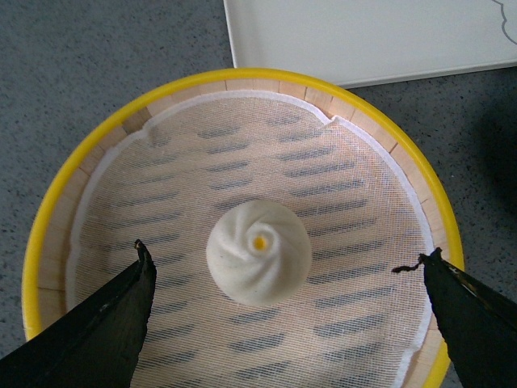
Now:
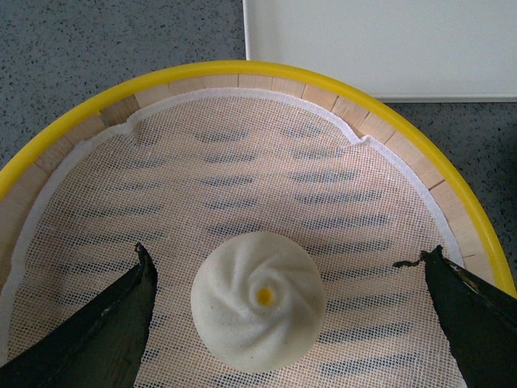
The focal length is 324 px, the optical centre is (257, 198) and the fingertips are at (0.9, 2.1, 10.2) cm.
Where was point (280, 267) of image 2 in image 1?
[270, 222]
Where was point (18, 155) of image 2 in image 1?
[64, 166]
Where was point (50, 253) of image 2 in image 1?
[96, 236]
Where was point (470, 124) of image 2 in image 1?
[435, 96]
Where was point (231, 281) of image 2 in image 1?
[234, 236]
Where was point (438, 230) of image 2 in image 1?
[401, 185]
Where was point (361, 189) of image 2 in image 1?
[337, 160]
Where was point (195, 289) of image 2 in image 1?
[209, 248]
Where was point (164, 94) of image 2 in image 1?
[169, 103]
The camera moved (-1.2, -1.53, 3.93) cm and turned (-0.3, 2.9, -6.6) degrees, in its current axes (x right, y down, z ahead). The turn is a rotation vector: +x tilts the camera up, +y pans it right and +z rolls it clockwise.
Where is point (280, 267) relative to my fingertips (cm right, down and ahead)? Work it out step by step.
Same point in image 1: (270, 222)
Lens distortion: small
Corrected for the turn = (270, 222) rotated by (0.3, -2.9, 6.6) degrees = (251, 221)
Shift in y = 221 - 267 = -46 px
Pixels from centre = 221 - 198 = 23 px
Depth = (focal length · move down - pixels from centre · move ahead) / shift = (324 · (-1.53) - 23 · 3.93) / (-46) = (-495.72 - 90.39) / (-46) = -586.11 / (-46) = 12.7 cm
Right of the camera = (x - centre x) · depth / focal length = (280 - 257) · 12.7 / 324 = 0.9 cm
Down from the camera = (y - centre y) · depth / focal length = (267 - 198) · 12.7 / 324 = 2.7 cm
Offset = (right, down, depth) - fingertips = (0.9, 2.7, 12.7) - (0.9, 2.1, 10.2) = (0.0, 0.6, 2.5) cm
Is that point where the fingertips would close? no
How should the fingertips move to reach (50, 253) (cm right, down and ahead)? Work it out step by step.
Same point in image 1: (96, 236)
Lens distortion: small
Corrected for the turn = (96, 236) rotated by (0.3, -2.9, 6.6) degrees = (72, 215)
Shift in y = 215 - 253 = -38 px
Pixels from centre = 215 - 198 = 17 px
Depth = (focal length · move down - pixels from centre · move ahead) / shift = (324 · (-1.53) - 17 · 3.93) / (-38) = (-495.72 - 66.81) / (-38) = -562.53 / (-38) = 14.8 cm
Right of the camera = (x - centre x) · depth / focal length = (50 - 257) · 14.8 / 324 = -9.5 cm
Down from the camera = (y - centre y) · depth / focal length = (253 - 198) · 14.8 / 324 = 2.5 cm
Offset = (right, down, depth) - fingertips = (-9.5, 2.5, 14.8) - (0.9, 2.1, 10.2) = (-10.4, 0.4, 4.6) cm
Is that point where the fingertips would close? no
